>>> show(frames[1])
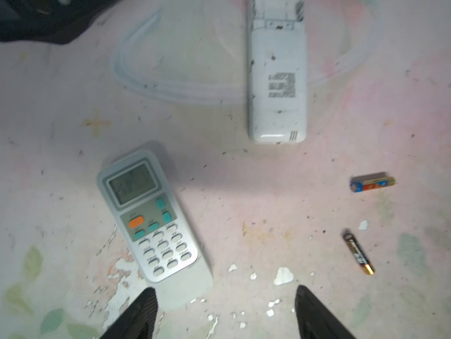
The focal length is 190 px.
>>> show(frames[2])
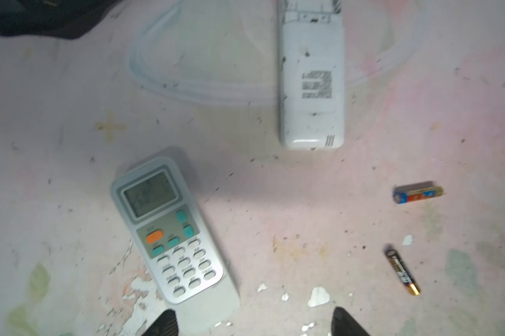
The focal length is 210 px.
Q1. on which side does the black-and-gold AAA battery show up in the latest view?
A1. right

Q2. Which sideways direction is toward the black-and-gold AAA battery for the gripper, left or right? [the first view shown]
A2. right

